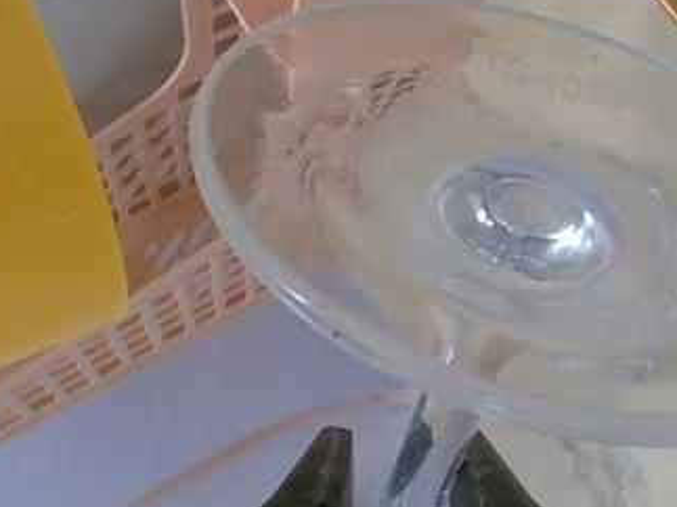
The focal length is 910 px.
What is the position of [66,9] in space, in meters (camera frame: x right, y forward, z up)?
(-0.108, 0.385, 0.096)

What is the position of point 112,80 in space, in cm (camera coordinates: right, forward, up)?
(-10.5, 45.0, 8.0)

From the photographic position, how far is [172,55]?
0.471 metres

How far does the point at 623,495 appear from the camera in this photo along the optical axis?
45.6cm

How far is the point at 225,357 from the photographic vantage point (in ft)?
2.337

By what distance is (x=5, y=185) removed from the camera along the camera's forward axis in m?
0.135

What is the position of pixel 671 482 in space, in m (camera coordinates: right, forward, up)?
(0.155, 0.402, -0.106)

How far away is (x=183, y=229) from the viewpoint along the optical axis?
0.578 meters

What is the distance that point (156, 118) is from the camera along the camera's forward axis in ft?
1.590

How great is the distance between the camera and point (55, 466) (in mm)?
674

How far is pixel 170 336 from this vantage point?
538 mm

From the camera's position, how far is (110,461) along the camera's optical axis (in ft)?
2.225
